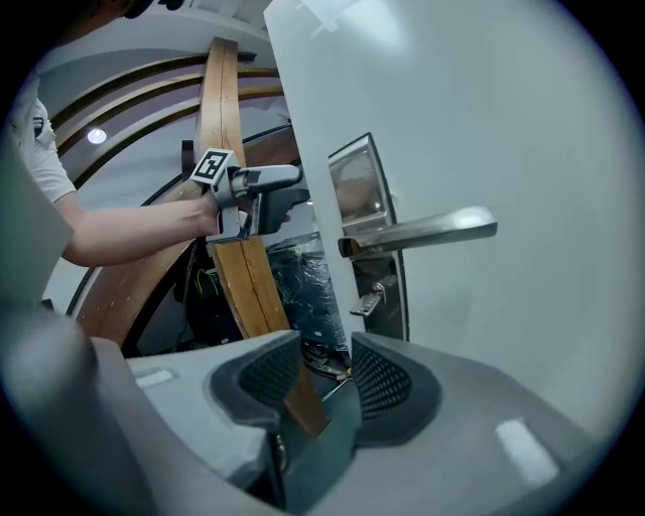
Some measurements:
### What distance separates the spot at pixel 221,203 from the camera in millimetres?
211

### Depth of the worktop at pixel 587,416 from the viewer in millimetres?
Worktop not visible

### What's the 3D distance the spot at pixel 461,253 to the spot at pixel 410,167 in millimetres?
105

